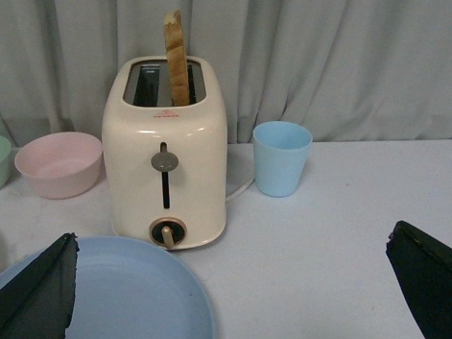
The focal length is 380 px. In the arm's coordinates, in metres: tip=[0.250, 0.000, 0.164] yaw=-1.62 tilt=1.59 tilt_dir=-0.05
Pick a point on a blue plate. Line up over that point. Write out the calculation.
Blue plate: at (142, 310)
Spot straight below the gripper: below the picture
Offset right in the picture ≈ -0.052 m
Offset up in the picture ≈ 0.171 m
Picture right, in the arm's axes = (cos(yaw), sin(yaw)) = (cos(-1.62), sin(-1.62)) = (-0.049, -0.999)
Picture up, in the arm's axes = (-sin(yaw), cos(yaw)) = (0.999, -0.049)
Move = offset right × picture right + offset up × picture up = -0.052 × (-0.049, -0.999) + 0.171 × (0.999, -0.049) = (0.173, 0.044) m
Goal = tip + move = (0.250, 0.000) + (0.173, 0.044) = (0.423, 0.044) m
Length of the move = √(0.173² + 0.044²) = 0.179 m
Lined up to begin with (within 0.02 m)? 0.179 ≥ 0.02, so no
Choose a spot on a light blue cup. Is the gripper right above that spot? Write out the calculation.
Light blue cup: at (273, 174)
Spot straight below the gripper: below the picture
Offset right in the picture ≈ 0.103 m
Offset up in the picture ≈ 0.344 m
Picture right, in the arm's axes = (cos(yaw), sin(yaw)) = (cos(-1.62), sin(-1.62)) = (-0.049, -0.999)
Picture up, in the arm's axes = (-sin(yaw), cos(yaw)) = (0.999, -0.049)
Move = offset right × picture right + offset up × picture up = 0.103 × (-0.049, -0.999) + 0.344 × (0.999, -0.049) = (0.339, -0.120) m
Goal = tip + move = (0.250, 0.000) + (0.339, -0.120) = (0.589, -0.120) m
Length of the move = √(0.339² + (-0.120)²) = 0.360 m
Lined up (within 0.02 m)? 0.360 ≥ 0.02, so no
